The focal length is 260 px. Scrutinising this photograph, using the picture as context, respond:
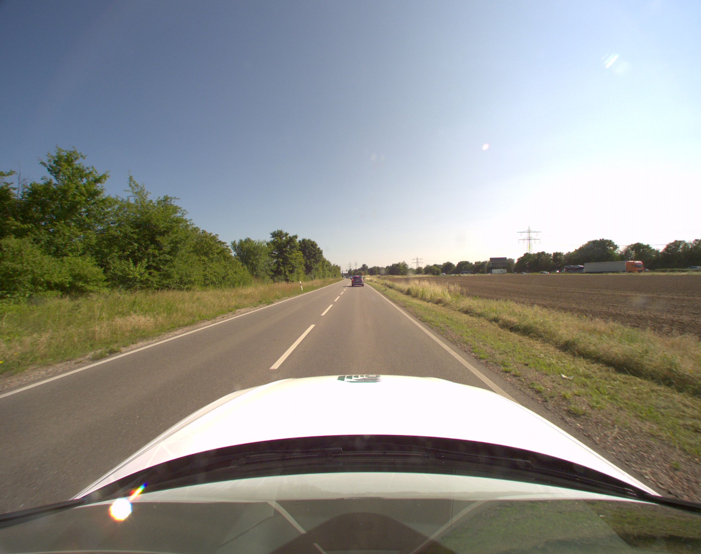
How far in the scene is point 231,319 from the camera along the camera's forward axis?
9.56 metres

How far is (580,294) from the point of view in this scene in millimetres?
24505

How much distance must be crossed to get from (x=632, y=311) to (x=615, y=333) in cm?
1039

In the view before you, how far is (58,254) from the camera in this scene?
1015 centimetres

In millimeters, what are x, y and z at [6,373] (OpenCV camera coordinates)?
(-5959, 1649, 4477)

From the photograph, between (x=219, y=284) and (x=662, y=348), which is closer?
(x=662, y=348)

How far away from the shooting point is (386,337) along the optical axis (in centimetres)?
651

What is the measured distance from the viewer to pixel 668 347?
491 centimetres

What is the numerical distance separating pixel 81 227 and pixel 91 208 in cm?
86

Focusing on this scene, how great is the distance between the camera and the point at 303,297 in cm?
1914

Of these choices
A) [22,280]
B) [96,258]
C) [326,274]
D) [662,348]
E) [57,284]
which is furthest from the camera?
[326,274]

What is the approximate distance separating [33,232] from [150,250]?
334 cm

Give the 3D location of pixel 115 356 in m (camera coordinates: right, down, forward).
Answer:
(-4.67, 1.57, 5.10)

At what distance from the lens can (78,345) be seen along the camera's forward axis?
5873 millimetres

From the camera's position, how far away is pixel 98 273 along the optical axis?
9.58 meters

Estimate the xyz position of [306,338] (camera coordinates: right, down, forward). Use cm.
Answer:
(-123, 156, 652)

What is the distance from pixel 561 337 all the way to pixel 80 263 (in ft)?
49.2

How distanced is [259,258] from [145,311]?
1989 centimetres

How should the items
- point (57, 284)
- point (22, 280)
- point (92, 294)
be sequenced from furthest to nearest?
point (92, 294) > point (57, 284) > point (22, 280)

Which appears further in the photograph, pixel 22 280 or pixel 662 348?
pixel 22 280

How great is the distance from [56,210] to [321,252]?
148ft

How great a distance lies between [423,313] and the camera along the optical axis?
1018cm

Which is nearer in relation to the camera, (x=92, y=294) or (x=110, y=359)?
(x=110, y=359)
